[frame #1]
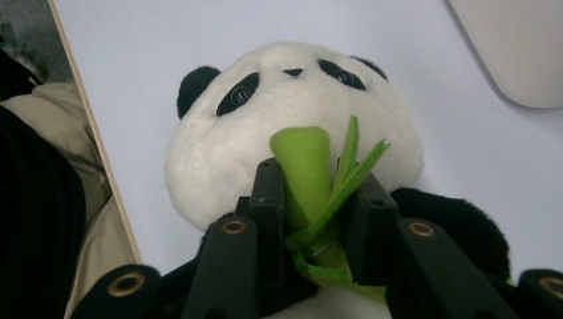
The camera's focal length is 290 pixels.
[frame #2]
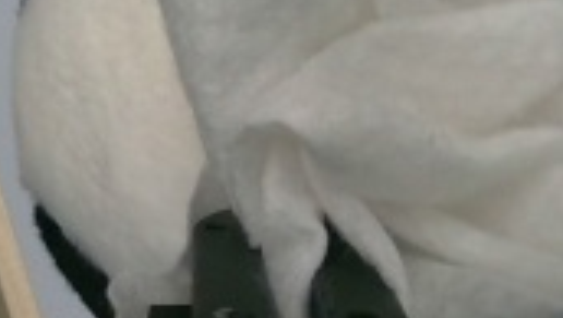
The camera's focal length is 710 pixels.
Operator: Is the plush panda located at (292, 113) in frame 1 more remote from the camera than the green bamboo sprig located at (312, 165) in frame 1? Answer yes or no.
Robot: yes
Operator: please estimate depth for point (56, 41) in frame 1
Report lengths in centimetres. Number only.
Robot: 113.9
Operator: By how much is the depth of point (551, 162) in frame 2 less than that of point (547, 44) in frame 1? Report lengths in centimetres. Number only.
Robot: 8.7
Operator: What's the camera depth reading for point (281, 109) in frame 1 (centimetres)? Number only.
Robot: 11.8
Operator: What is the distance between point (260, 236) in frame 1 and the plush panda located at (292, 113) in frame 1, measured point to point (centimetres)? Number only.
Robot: 5.7
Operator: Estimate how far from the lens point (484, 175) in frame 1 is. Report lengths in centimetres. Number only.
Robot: 21.5
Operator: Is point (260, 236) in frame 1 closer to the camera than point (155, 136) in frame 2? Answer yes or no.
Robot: yes
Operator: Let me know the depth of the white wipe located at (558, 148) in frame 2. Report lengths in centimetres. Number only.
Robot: 9.8
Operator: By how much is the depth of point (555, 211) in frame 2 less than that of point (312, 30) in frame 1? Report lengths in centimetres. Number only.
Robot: 17.0
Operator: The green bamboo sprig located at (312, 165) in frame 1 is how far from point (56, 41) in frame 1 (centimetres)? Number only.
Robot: 145.9
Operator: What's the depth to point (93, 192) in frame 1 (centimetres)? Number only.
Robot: 35.6
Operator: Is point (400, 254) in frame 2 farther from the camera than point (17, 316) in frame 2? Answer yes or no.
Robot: no
